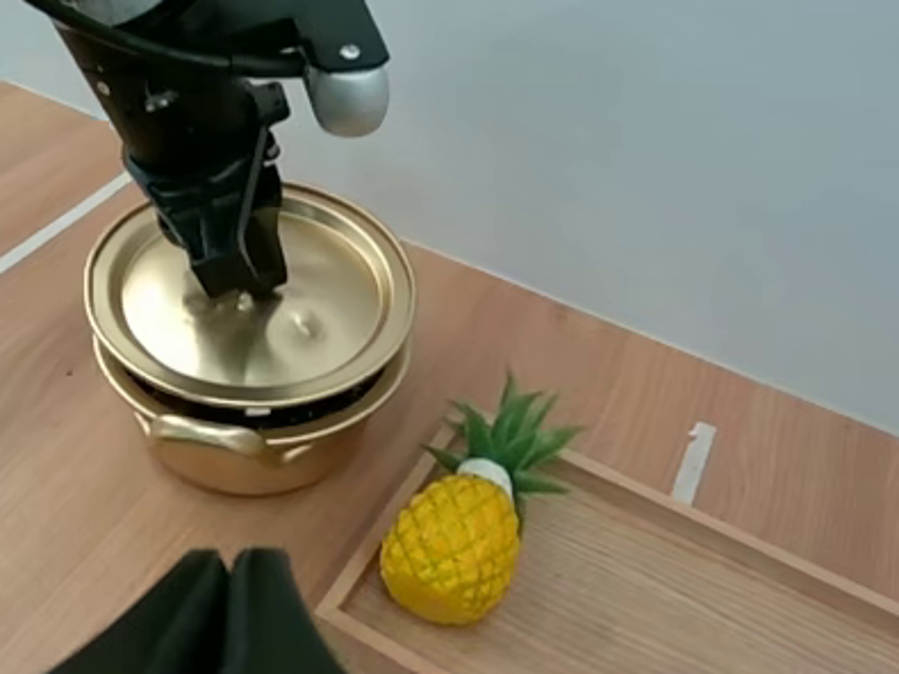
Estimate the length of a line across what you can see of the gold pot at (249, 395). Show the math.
Actual size ~ 15.3 cm
Edge pixels: (102, 363), (411, 323)
Apparent size = sqrt((411 - 102)**2 + (363 - 323)**2) = 312 px
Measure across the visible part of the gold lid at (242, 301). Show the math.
Actual size ~ 16.5 cm
Edge pixels: (92, 320), (412, 280)
Apparent size = sqrt((412 - 92)**2 + (320 - 280)**2) = 322 px
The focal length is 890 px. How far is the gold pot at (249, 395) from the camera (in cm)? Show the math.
Depth = focal length * actual size / apparent size = 890 * 15.3 / 312 = 43.6 cm
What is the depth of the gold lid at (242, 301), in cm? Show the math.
Depth = focal length * actual size / apparent size = 890 * 16.5 / 322 = 45.6 cm
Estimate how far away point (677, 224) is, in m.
0.54
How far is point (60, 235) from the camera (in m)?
0.62
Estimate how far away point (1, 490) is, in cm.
46.1
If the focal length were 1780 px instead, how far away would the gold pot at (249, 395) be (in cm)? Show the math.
Depth = focal length * actual size / apparent size = 1780 * 15.3 / 312 = 87.3 cm
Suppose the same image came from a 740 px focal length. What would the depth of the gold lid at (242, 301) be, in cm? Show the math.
Depth = focal length * actual size / apparent size = 740 * 16.5 / 322 = 37.9 cm
